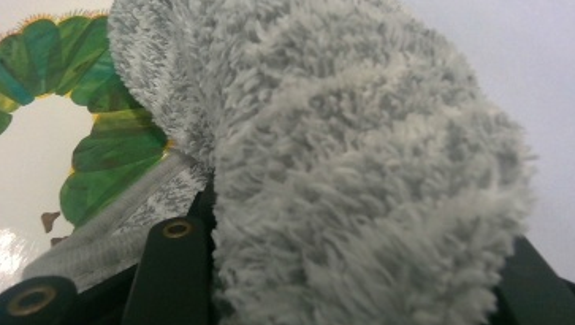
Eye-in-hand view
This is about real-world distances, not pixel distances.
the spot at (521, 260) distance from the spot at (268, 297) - 49 mm
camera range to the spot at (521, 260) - 67 mm
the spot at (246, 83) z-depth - 74 mm
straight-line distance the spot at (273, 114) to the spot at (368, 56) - 23 mm
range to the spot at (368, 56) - 70 mm
